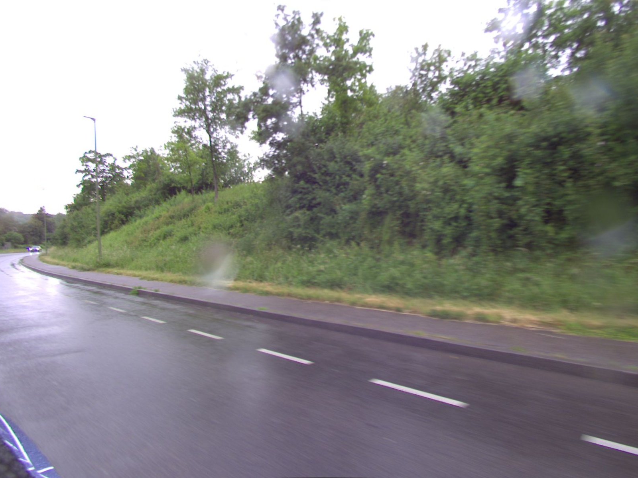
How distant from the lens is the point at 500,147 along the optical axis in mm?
9258

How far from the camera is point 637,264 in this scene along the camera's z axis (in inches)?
274

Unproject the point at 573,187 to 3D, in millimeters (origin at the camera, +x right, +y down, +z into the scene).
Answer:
(5498, -1090, 8460)

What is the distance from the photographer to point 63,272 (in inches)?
884

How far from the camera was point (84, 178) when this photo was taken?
44213 mm

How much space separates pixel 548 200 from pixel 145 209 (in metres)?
35.3

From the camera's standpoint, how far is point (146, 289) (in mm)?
12322

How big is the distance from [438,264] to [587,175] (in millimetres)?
3671

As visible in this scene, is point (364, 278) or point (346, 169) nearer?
point (364, 278)

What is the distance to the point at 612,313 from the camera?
20.6 feet

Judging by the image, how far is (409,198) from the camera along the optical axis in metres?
11.4

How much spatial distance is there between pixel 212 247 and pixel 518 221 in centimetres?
1260

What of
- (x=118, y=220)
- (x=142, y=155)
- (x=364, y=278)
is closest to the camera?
(x=364, y=278)

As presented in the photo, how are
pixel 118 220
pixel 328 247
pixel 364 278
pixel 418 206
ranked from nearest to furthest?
1. pixel 364 278
2. pixel 418 206
3. pixel 328 247
4. pixel 118 220

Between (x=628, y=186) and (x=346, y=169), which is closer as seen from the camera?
(x=628, y=186)

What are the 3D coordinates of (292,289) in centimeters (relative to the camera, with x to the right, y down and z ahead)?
(-74, 138, 1123)

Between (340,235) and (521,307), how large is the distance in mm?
6454

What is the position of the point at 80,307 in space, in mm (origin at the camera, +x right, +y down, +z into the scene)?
(-5869, 1648, 9936)

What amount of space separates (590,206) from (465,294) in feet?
10.0

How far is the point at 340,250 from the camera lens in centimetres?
1222

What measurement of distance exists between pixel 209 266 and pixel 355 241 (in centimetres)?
591

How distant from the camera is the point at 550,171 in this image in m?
8.52

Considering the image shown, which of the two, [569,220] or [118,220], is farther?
[118,220]
